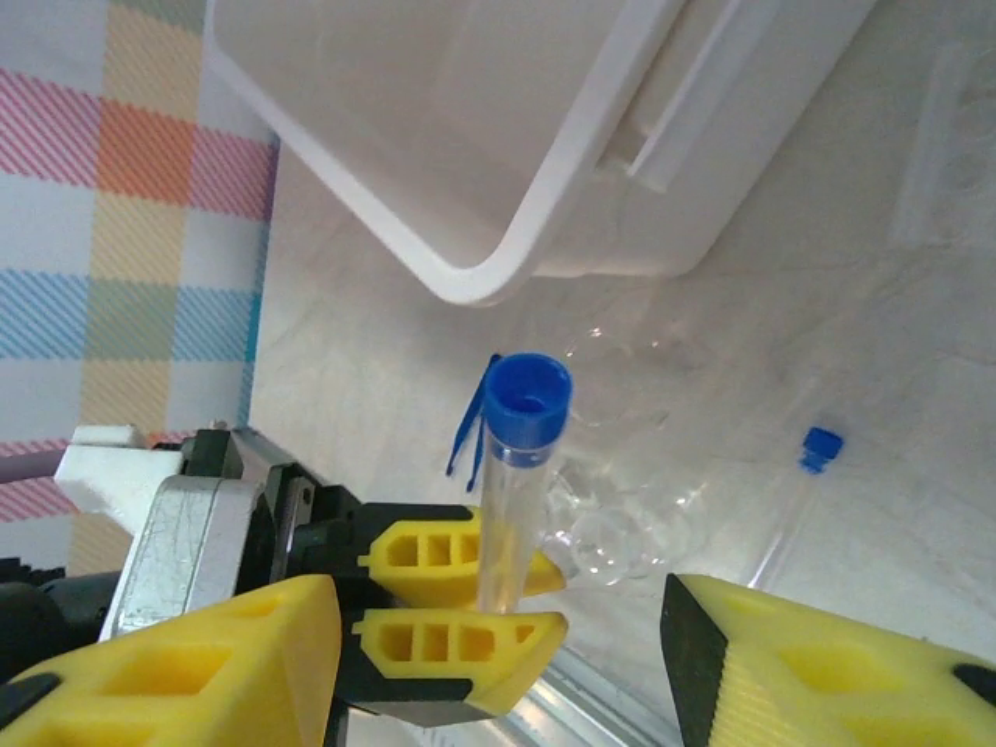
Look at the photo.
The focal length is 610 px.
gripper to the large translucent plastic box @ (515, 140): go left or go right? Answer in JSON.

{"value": "right"}

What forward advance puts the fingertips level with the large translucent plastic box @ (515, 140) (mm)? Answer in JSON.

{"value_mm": 390}

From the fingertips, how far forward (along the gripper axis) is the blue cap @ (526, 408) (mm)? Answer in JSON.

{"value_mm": 29}

